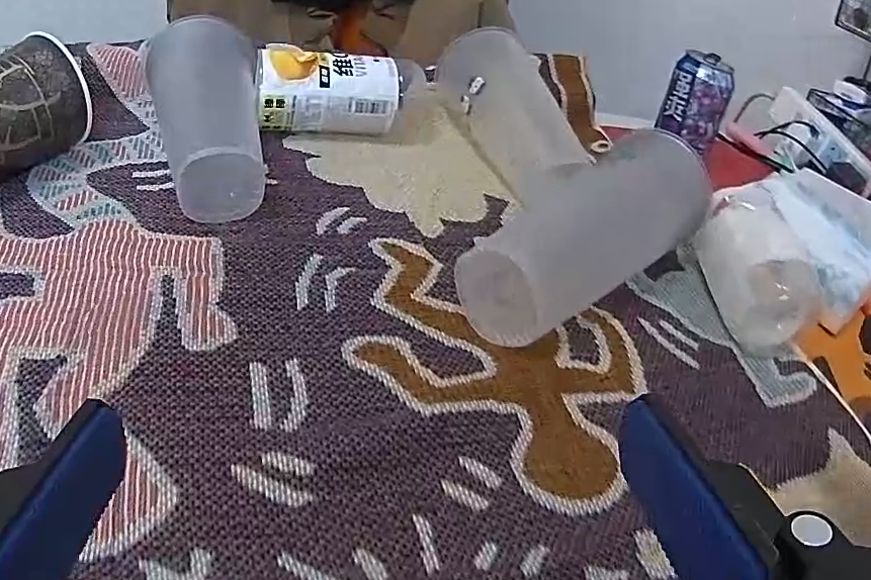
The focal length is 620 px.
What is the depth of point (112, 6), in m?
1.57
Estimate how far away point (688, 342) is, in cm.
34.3
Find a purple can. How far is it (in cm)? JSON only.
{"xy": [692, 112], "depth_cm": 53.5}
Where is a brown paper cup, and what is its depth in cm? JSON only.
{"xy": [23, 108], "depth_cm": 34.0}
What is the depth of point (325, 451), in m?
0.24
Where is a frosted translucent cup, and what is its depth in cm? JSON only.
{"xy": [197, 63], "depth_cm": 40.2}
